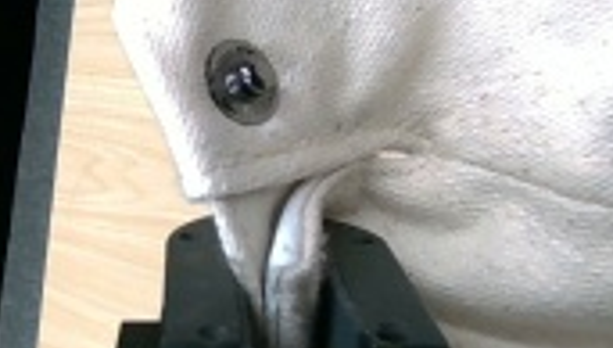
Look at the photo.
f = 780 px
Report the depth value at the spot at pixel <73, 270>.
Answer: About 0.564 metres
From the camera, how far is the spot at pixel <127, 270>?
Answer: About 0.533 metres
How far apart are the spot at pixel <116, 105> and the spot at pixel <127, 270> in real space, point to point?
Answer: About 0.117 metres
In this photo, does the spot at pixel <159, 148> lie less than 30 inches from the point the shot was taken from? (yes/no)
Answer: Yes
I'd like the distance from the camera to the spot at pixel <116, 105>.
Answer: About 0.543 metres
